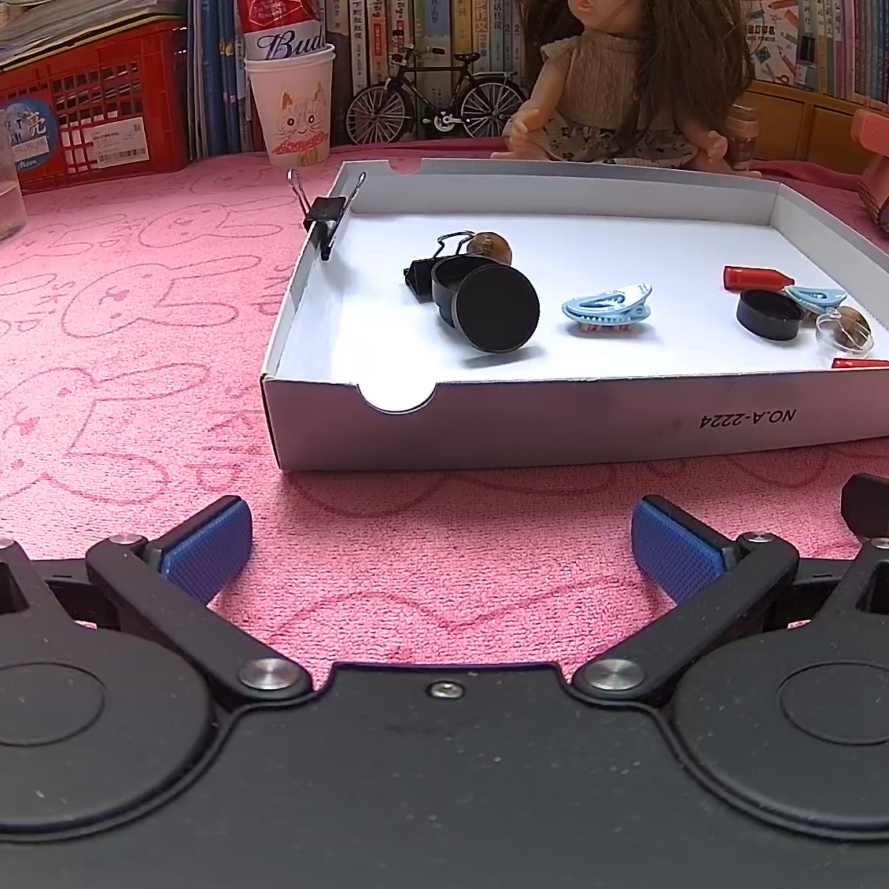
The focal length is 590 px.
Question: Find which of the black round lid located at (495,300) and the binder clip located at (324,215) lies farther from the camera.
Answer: binder clip

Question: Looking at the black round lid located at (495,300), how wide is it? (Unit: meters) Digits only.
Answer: 0.033

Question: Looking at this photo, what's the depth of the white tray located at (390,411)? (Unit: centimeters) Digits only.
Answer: 15.8

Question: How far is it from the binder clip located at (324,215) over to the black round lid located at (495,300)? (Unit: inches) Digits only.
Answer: 3.6

